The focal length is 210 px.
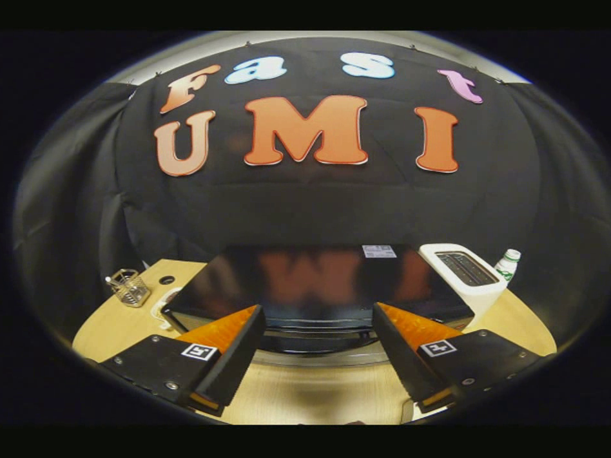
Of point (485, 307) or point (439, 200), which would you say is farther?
point (439, 200)

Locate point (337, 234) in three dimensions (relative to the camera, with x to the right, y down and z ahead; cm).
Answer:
(9.6, 2.0, 63.0)

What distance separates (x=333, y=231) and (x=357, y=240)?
0.263ft

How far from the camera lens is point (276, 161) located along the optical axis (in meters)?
0.558

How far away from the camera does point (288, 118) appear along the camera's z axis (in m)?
0.495

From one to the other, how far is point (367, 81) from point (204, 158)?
0.557 m

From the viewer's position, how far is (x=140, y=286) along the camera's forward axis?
51.1 cm

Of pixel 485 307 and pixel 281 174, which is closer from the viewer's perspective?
pixel 485 307

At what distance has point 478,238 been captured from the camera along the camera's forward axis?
556mm

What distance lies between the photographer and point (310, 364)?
0.275 meters

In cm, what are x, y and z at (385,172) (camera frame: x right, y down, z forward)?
(21.5, -17.7, 52.7)

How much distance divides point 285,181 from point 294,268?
35.7 centimetres

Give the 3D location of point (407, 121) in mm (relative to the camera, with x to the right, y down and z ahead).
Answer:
(269, -339, 452)

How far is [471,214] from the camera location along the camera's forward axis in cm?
53.0

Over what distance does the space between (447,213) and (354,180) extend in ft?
1.040

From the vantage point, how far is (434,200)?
535 millimetres

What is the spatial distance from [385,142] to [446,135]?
202 millimetres

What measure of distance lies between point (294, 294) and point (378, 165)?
0.451 metres

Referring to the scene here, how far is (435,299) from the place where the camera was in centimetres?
20.5

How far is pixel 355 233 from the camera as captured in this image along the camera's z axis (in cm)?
61.8

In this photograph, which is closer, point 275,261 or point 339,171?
point 275,261
